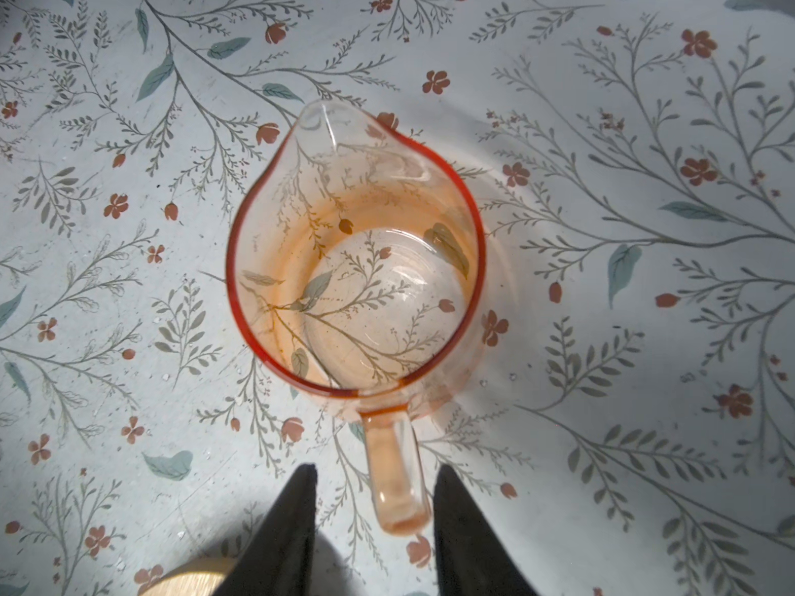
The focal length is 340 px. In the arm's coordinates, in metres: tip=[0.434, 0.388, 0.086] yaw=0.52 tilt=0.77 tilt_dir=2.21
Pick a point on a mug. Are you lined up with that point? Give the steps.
Mug: pixel (357, 251)
Going straight down, the gripper lands at: (372, 481)
Offset right in the image ~ -0.016 m
Offset up in the image ~ 0.095 m
Image right, in the arm's axes = (cos(yaw), sin(yaw)) = (cos(0.52), sin(0.52)) = (0.868, 0.497)
Image up, in the arm's axes = (-sin(yaw), cos(yaw)) = (-0.497, 0.868)
Move = offset right * image right + offset up * image up = -0.016 * (0.868, 0.497) + 0.095 * (-0.497, 0.868) = (-0.061, 0.075) m
Goal = tip + move = (0.434, 0.388) + (-0.061, 0.075) = (0.373, 0.463) m
Length of the move = sqrt((-0.061)**2 + 0.075**2) = 0.097 m
Lined up (within 0.02 m)? 0.097 >= 0.02, so no
